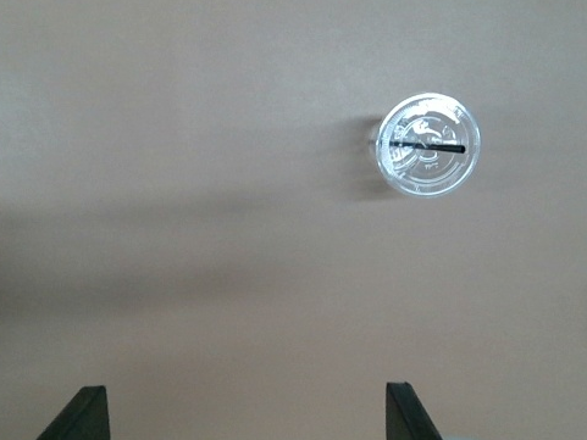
How far off is the spot at (66,123) from whoever took this picture (inches)? No need to be exact. 23 in.
Calculate the distance from the spot at (408,14) to the spot at (494,406). Use inches. No need to be exact. 21 in.
From where this photo was taken, how far away is the spot at (217,261) (inches)? No need to be exact. 24 in.
what depth is the spot at (143,107) at
Use inches. No need to be exact. 22 in.
I'd like to know the distance between the spot at (66,123) and the spot at (217,261). Use inches. No need to be exact. 10 in.
How far from the camera would you say the spot at (269,246) is (inches)? No need to be exact. 24 in.
Find the distance between the spot at (580,79) and the camera. Use inches. No need to be exact. 22 in.
Give the depth of the spot at (408,14) relative to the camera. Use inches. No need to be exact. 22 in.
